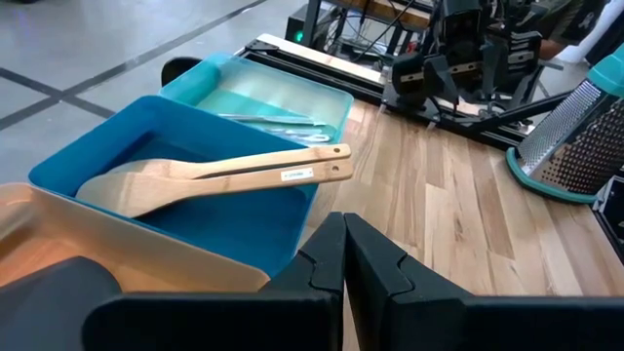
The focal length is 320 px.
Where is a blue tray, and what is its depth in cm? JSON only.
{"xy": [246, 224], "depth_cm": 38.8}
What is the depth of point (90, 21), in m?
2.613
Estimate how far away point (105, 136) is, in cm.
37.1
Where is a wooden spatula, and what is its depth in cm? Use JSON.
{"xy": [170, 169], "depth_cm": 37.0}
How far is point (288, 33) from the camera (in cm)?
223.9
